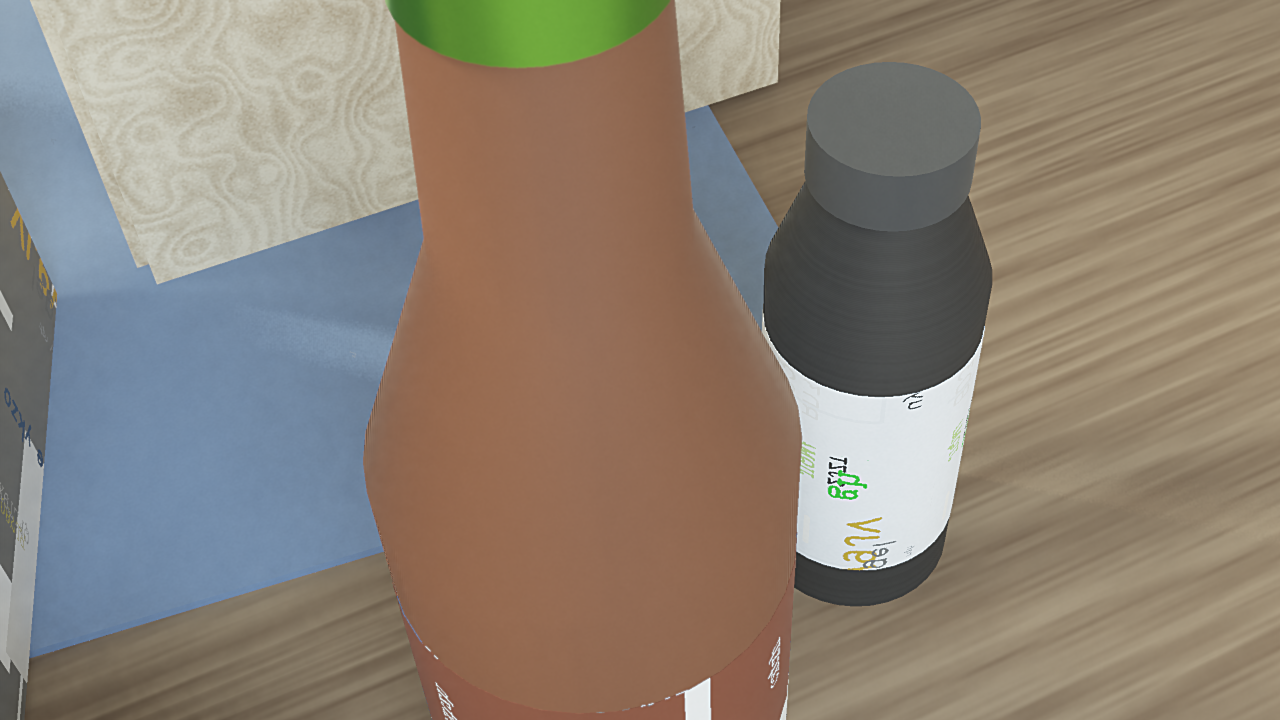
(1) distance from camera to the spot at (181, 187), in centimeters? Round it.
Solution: approx. 41 cm
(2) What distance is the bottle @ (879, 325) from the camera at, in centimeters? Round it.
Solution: approx. 29 cm
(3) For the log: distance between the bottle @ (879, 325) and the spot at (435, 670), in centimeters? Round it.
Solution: approx. 11 cm
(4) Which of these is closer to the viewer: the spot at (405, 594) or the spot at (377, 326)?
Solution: the spot at (405, 594)
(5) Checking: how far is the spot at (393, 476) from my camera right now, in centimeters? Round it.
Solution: approx. 21 cm
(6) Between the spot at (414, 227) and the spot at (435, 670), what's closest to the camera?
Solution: the spot at (435, 670)
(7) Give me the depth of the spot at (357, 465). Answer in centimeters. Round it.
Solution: approx. 39 cm
